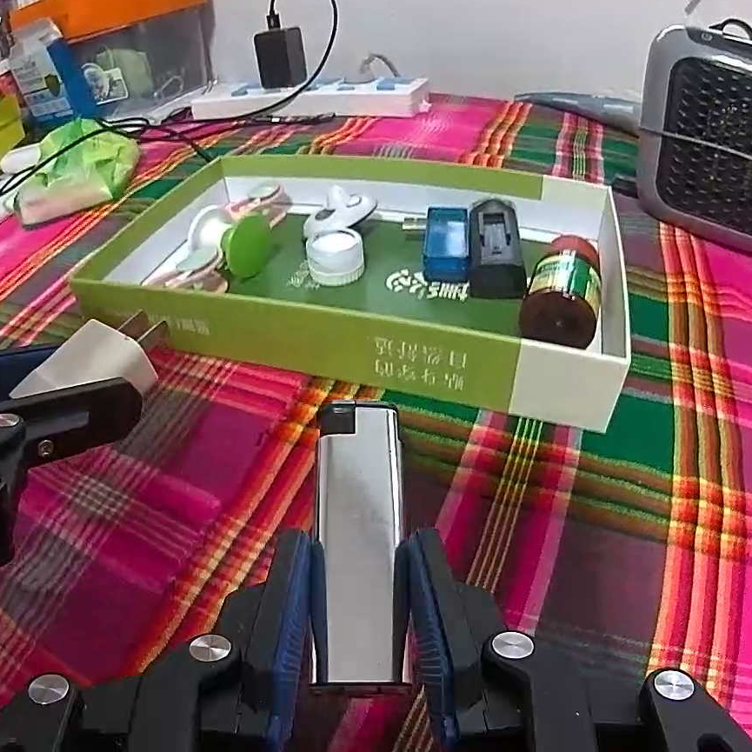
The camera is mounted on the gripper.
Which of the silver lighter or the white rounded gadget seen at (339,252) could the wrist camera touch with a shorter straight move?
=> The silver lighter
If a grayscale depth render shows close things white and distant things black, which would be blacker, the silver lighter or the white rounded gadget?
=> The white rounded gadget
